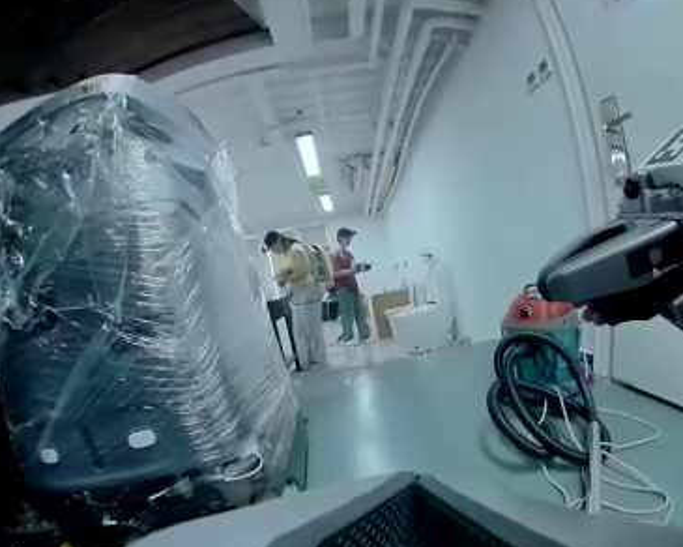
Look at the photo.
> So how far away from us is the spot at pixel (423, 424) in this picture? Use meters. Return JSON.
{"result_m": 0.980}
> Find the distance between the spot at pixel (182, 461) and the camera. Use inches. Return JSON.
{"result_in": 17.6}
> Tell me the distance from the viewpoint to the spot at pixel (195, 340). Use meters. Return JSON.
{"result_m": 0.506}
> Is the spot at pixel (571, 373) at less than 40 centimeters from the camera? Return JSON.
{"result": false}
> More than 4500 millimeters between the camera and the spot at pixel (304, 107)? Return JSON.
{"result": false}
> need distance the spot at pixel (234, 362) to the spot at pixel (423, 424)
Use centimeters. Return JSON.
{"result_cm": 78.9}
